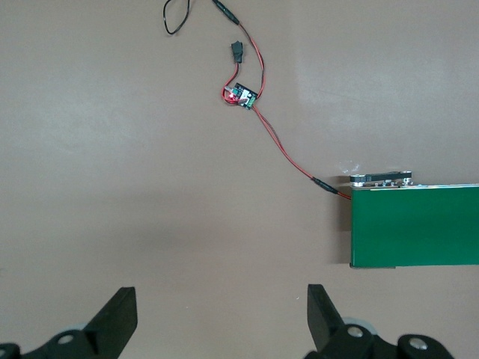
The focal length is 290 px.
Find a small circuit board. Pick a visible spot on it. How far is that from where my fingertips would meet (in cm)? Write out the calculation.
Where the fingertips would meet: at (223, 292), depth: about 16.4 cm
Small circuit board: at (243, 95), depth: about 57.0 cm
Ahead = object depth - fingertip depth = 57.0 - 16.4 = 40.6 cm
Right of the fingertips: about 1.4 cm
Down from the fingertips: about -23.4 cm
Straight-line distance = sqrt(ahead^2 + right^2 + down^2) = sqrt(40.6^2 + 1.4^2 + (-23.4)^2) = 46.9 cm
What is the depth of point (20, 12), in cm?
57.8
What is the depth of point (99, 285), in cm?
66.0
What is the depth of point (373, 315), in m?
0.632
